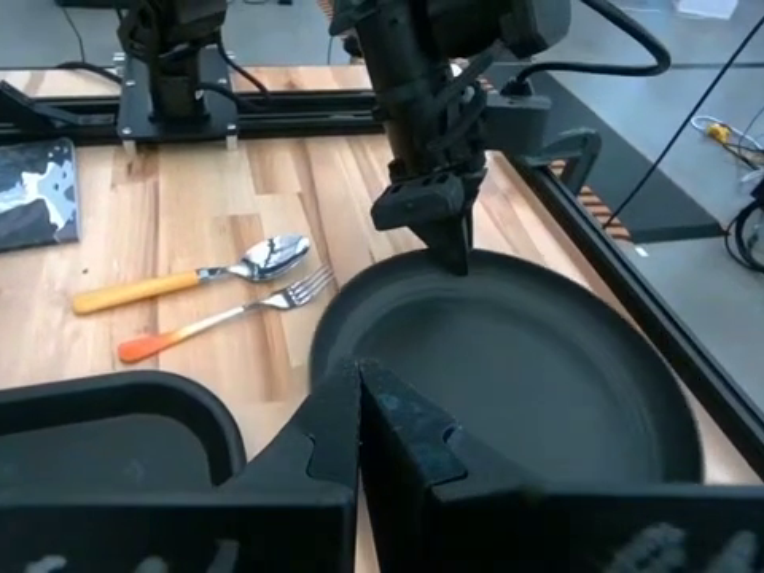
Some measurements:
**The spoon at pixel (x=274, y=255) right of the gripper?**
No.

**The distance from the gripper fingertips to the fork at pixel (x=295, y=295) is what (inches)?**
12.2

**How deep is the spoon relative to the fingertips, in the gripper's pointing direction (inches)?**
12.3

